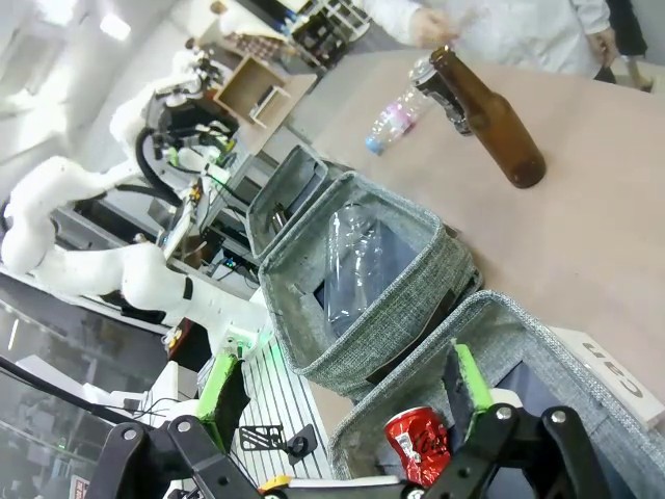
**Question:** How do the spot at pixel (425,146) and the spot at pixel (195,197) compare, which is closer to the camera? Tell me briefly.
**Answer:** Should be the spot at pixel (425,146).

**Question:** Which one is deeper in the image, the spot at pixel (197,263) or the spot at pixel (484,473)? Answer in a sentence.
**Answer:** It's the spot at pixel (197,263).

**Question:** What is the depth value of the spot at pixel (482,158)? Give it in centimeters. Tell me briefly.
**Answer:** 49.2 centimeters.

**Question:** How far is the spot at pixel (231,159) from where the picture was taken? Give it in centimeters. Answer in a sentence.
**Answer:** The spot at pixel (231,159) sits about 258.3 centimeters away.

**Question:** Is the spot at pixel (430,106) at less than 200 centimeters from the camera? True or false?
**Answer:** true

